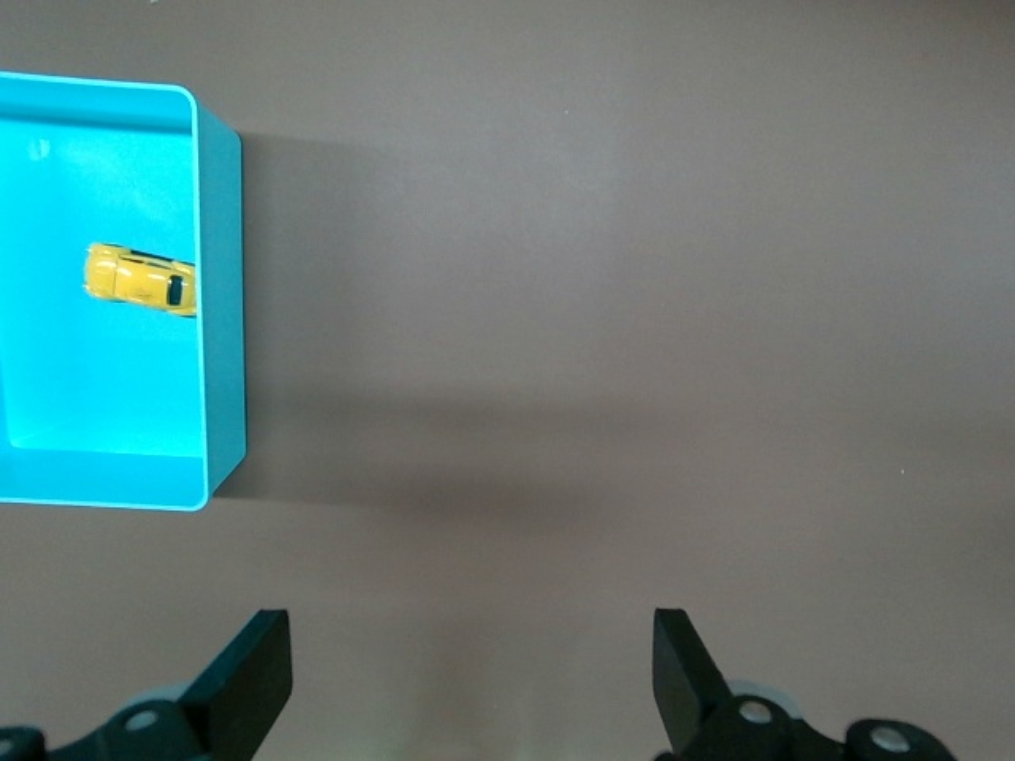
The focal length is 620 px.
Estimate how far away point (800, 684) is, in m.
0.645
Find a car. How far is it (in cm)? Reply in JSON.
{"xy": [140, 279], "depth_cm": 50.2}
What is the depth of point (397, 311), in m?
0.550
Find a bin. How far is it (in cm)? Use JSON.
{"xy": [222, 316], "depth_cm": 49.5}
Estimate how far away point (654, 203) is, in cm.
53.4
